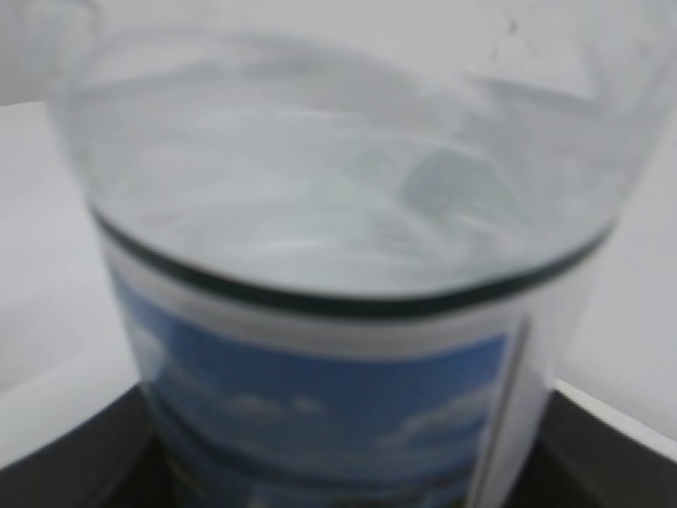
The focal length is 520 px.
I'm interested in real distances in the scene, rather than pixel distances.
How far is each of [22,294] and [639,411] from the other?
1.627 ft

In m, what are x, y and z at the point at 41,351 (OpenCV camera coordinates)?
(-0.221, 0.087, 0.386)

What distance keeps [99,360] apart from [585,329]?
35.4 centimetres

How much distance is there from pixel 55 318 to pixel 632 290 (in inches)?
16.98

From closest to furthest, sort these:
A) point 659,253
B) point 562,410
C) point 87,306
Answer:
point 562,410 < point 659,253 < point 87,306

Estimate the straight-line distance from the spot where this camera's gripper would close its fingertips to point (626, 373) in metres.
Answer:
0.340

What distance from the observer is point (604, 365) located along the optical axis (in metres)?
0.388

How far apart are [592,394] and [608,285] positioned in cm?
9.6

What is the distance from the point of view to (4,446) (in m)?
0.312

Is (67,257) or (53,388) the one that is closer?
(53,388)

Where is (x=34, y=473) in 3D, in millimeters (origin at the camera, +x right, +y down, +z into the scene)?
(-38, 30, 65)

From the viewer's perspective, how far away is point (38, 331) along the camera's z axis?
15.89 inches

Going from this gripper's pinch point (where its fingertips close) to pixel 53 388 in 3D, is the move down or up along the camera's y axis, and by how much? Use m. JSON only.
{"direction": "down", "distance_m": 0.078}

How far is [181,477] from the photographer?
0.084 meters

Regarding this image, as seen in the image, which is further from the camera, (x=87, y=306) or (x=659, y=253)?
(x=87, y=306)

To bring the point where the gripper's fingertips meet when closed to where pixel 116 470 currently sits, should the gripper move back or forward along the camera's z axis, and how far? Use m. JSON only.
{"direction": "back", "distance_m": 0.055}

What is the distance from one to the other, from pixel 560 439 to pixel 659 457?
0.48 inches

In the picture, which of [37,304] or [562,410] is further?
[37,304]

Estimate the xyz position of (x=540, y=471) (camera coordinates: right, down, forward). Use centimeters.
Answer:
(2.7, 3.2, 7.0)

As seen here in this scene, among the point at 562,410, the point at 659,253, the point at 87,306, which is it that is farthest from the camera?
the point at 87,306

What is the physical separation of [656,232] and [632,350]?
0.303 feet

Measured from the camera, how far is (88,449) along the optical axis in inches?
2.81

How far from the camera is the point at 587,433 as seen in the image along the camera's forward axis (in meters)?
0.075

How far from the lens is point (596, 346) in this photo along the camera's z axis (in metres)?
0.386

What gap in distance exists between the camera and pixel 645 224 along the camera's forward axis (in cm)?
33.4

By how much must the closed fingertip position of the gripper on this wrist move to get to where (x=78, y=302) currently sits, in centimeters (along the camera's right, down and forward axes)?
(-21.7, 3.1, 31.5)

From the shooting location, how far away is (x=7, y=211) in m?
0.553
